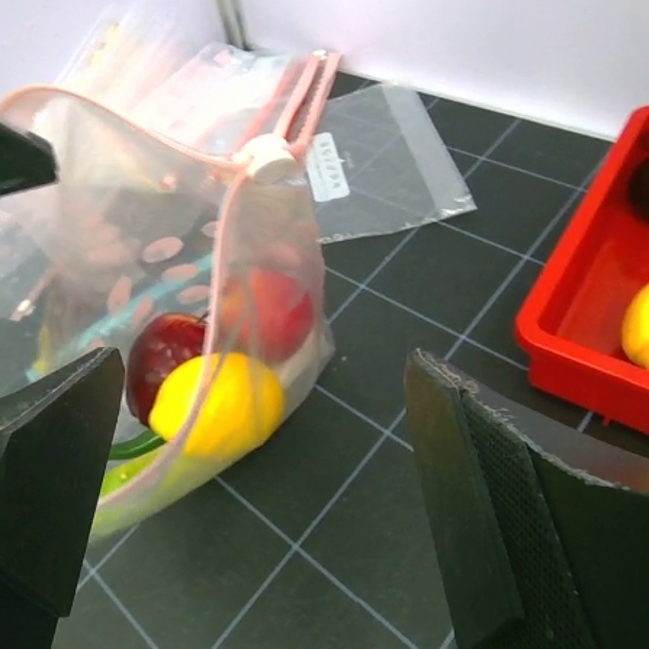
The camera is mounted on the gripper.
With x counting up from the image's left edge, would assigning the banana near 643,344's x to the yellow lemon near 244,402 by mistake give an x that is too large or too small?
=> too large
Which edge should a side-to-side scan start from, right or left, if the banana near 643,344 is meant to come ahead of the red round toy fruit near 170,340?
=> right
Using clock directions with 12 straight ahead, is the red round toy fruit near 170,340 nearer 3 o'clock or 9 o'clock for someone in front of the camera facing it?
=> 3 o'clock
